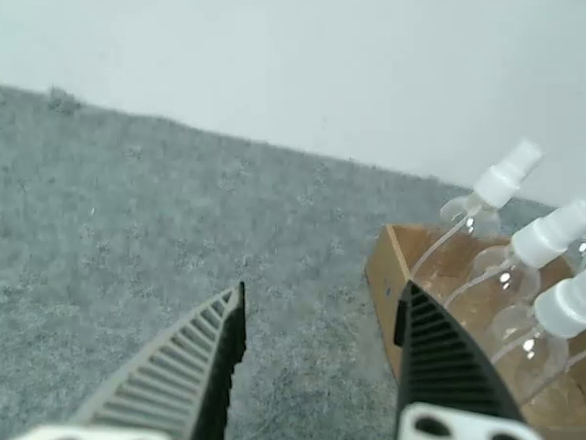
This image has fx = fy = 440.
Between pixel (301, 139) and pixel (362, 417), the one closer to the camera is pixel (362, 417).
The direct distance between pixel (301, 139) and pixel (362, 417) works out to 31.7 cm.
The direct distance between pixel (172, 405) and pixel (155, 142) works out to 33.6 cm.
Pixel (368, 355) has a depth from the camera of 26.7 cm.
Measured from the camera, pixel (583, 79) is 41.8 cm away.
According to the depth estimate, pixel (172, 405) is 8.4 cm from the camera.
